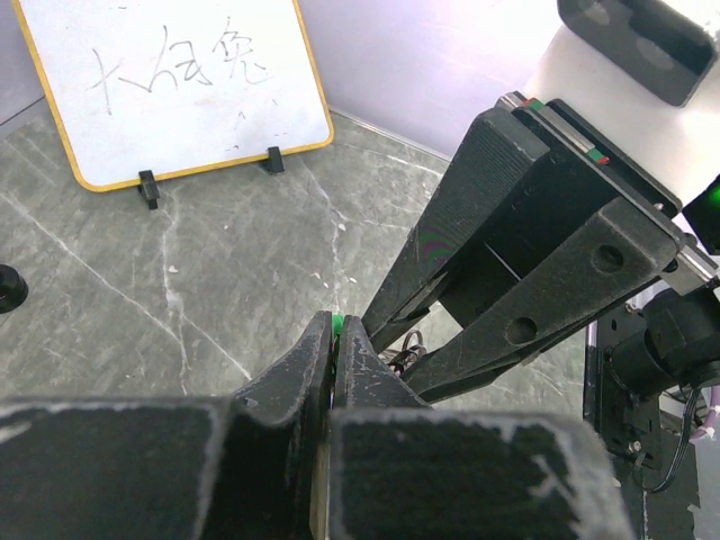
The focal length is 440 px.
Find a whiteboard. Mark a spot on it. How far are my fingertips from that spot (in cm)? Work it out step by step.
Where the fingertips would meet: at (362, 328), depth ≈ 14.9 cm
Whiteboard: at (165, 87), depth ≈ 48.0 cm
Forward = object depth - fingertip depth = 48.0 - 14.9 = 33.1 cm
Right of the fingertips ≈ -21.3 cm
Down from the fingertips ≈ -22.3 cm
Total distance = √(forward² + right² + down²) = √(33.1² + (-21.3)² + (-22.3)²) = 45.2 cm
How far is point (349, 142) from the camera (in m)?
0.62
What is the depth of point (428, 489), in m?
0.03
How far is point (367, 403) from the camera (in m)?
0.08
